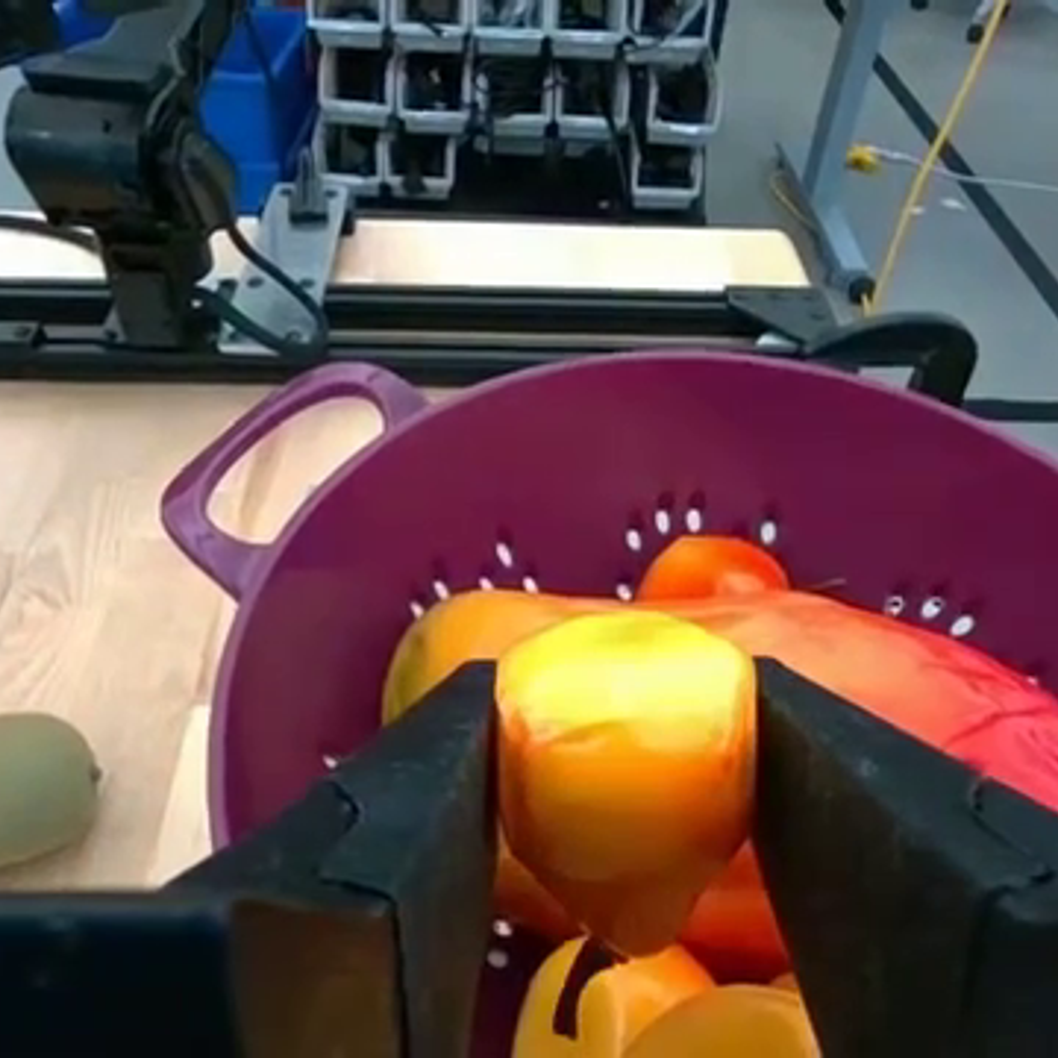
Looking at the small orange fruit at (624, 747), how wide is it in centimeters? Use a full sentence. The breadth of the small orange fruit at (624, 747) is about 2.4 centimeters.
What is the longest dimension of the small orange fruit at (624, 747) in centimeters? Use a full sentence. The longest measurement of the small orange fruit at (624, 747) is around 3.6 centimeters.
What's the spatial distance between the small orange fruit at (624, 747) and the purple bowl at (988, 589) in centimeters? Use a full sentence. The actual distance between the small orange fruit at (624, 747) and the purple bowl at (988, 589) is close to 11.7 centimeters.
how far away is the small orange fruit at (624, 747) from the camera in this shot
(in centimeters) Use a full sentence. Judging by eye, the small orange fruit at (624, 747) is 8.7 centimeters from the camera.
